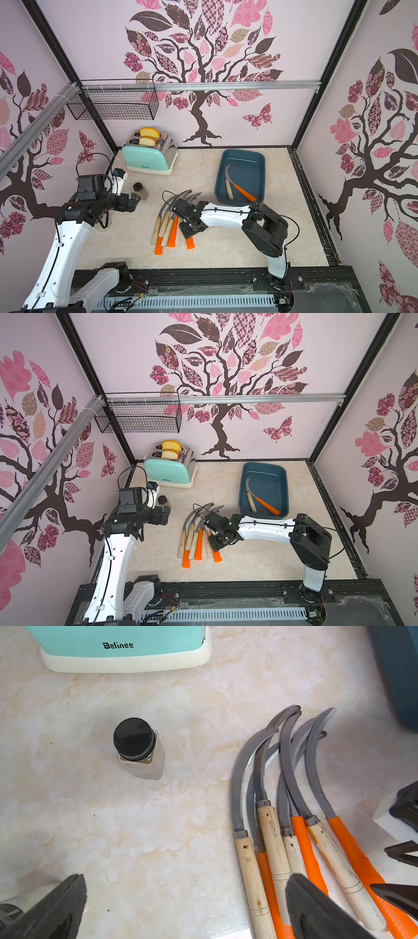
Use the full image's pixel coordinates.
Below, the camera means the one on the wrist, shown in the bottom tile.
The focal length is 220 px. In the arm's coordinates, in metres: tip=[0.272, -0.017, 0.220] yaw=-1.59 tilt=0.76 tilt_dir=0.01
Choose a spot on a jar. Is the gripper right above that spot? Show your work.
Jar: pixel (137, 746)
Going straight down, the gripper lands at: (188, 852)
Error right in the picture ≈ -0.051 m
Error up in the picture ≈ 0.104 m
Picture right, in the arm's axes = (cos(yaw), sin(yaw)) = (cos(-1.59), sin(-1.59)) = (-0.019, -1.000)
Picture up, in the arm's axes = (-sin(yaw), cos(yaw)) = (1.000, -0.019)
Move = error right * picture right + error up * picture up = -0.051 * (-0.019, -1.000) + 0.104 * (1.000, -0.019) = (0.105, 0.049) m
New position = tip + move = (0.272, -0.017) + (0.105, 0.049) = (0.377, 0.032) m
Length of the move = sqrt(0.105^2 + 0.049^2) = 0.116 m
Lined up (within 0.02 m)? 0.116 >= 0.02, so no
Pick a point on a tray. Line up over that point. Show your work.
Tray: pixel (392, 664)
Going straight down, the gripper lands at: (188, 852)
Error right in the picture ≈ 0.315 m
Error up in the picture ≈ 0.254 m
Picture right, in the arm's axes = (cos(yaw), sin(yaw)) = (cos(-1.59), sin(-1.59)) = (-0.019, -1.000)
Picture up, in the arm's axes = (-sin(yaw), cos(yaw)) = (1.000, -0.019)
Move = error right * picture right + error up * picture up = 0.315 * (-0.019, -1.000) + 0.254 * (1.000, -0.019) = (0.248, -0.320) m
New position = tip + move = (0.272, -0.017) + (0.248, -0.320) = (0.520, -0.337) m
Length of the move = sqrt(0.248^2 + (-0.320)^2) = 0.405 m
Lined up to begin with (within 0.02 m)? 0.405 >= 0.02, so no
